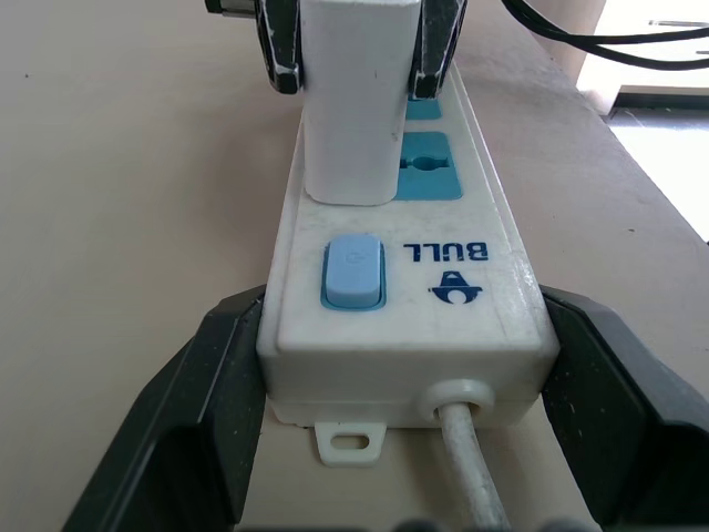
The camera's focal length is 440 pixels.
farthest of the point at 430,188 and the point at 489,337: The point at 430,188.
3D dist the white charger near 349,101 to the point at 489,337: 5.4 centimeters.
distant one of the white charger near 349,101, the point at 682,364: The point at 682,364.
depth to the point at 421,277: 9.2 centimeters.
